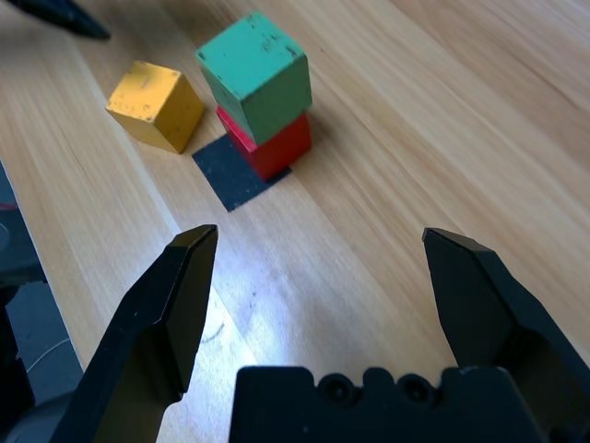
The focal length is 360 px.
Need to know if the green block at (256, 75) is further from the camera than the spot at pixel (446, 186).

No

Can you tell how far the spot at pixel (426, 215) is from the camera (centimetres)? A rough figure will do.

21 cm

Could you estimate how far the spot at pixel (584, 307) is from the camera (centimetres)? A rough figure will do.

18 cm

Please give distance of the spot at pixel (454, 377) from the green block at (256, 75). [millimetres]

146 mm

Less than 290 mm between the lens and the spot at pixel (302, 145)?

Yes

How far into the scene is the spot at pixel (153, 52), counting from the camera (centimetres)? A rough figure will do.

29 cm

